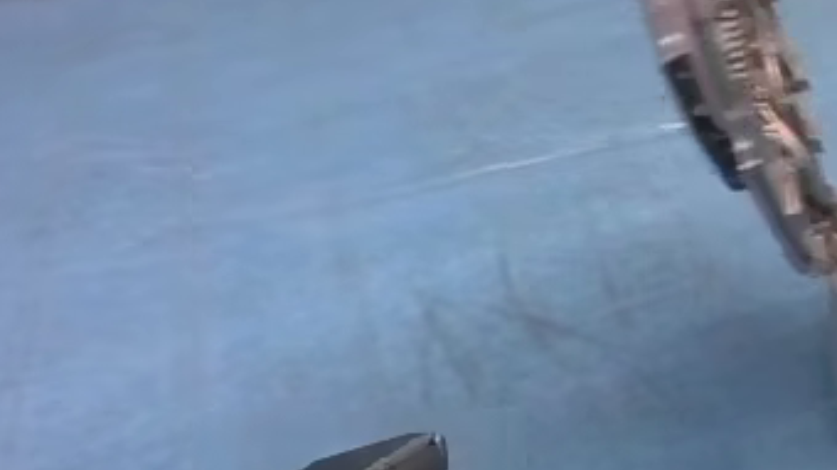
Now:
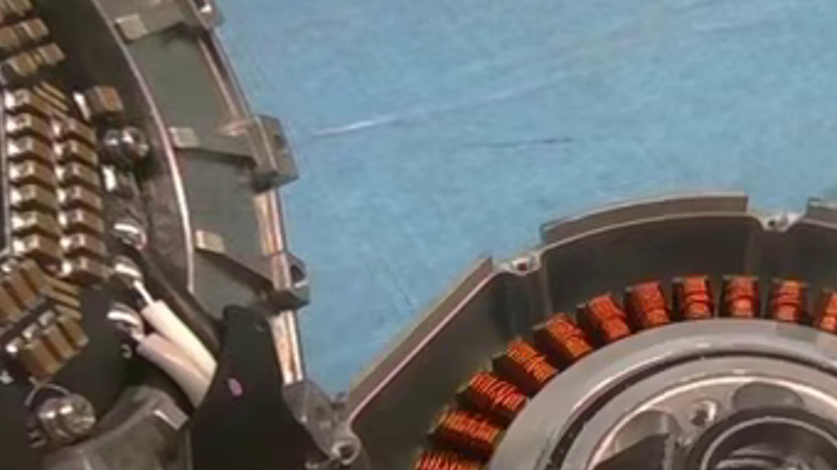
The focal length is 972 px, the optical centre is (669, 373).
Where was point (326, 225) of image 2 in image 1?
hidden
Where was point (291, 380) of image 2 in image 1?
[821, 184]
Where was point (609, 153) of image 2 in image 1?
out of view
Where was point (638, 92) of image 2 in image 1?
out of view
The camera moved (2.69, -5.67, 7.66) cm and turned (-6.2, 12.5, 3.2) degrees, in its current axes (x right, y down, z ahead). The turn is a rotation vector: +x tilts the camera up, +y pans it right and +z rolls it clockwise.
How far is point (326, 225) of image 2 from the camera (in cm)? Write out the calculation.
In image 1: hidden, so can't triangulate
Estimated depth ≈ 17.7 cm
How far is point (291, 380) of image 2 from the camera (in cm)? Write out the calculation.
In image 1: (821, 184)
Lens distortion: small
With the camera's turn undone = (821, 184) rotated by (6.2, -12.5, -3.2) degrees = (595, 72)
Disparity in y = 72 - 380 = -308 px
Pixels from centre = 72 - 373 = -301 px
Depth = (focal length · move down - pixels from centre · move ahead) / disparity = (972 · (-5.67) - (-301) · 7.66) / (-308) = (-5511.24 - (-2305.66)) / (-308) = -3205.58 / (-308) = 10.4 cm
